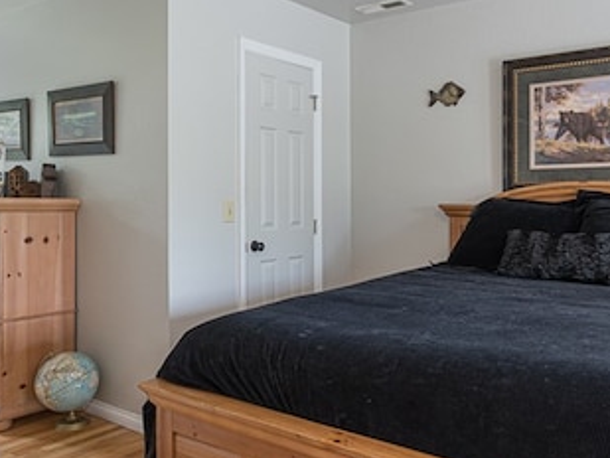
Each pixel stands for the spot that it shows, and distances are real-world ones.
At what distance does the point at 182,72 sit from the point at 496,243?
74.4 inches

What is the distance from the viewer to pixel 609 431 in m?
1.18

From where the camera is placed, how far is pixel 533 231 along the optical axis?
2972 mm

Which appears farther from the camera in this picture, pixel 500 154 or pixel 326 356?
pixel 500 154

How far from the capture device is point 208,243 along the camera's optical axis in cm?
330

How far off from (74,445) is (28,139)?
6.58 ft

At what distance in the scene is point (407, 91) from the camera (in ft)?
13.1

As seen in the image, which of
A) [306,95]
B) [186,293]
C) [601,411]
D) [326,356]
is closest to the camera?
[601,411]

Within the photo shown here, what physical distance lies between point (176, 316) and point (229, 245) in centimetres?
53

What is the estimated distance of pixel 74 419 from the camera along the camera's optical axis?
3.37 meters

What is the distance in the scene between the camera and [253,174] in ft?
11.7

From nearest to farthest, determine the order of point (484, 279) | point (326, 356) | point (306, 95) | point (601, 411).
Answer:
point (601, 411)
point (326, 356)
point (484, 279)
point (306, 95)

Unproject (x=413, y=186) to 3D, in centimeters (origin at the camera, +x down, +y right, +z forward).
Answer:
(-29, 75, 398)

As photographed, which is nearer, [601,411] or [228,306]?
[601,411]

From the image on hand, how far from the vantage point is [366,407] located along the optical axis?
152 cm

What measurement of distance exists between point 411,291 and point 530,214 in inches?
44.6

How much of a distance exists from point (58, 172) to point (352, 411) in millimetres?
2867

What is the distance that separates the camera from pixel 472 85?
369cm

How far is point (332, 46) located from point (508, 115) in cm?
137

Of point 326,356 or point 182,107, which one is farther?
point 182,107

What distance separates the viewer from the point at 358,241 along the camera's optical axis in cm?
430

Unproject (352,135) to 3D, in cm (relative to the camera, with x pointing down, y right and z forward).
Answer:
(-70, 36, 431)

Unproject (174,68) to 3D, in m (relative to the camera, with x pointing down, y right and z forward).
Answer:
(-0.84, -0.67, 3.07)
